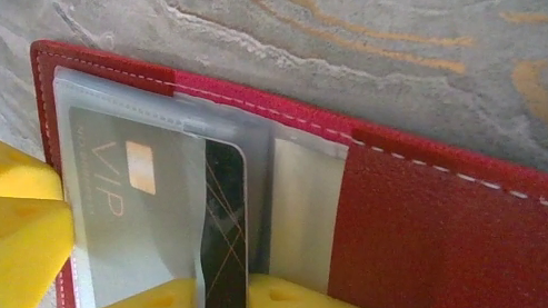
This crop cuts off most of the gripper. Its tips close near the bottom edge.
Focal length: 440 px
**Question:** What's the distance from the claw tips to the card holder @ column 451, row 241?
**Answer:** 4.9 cm

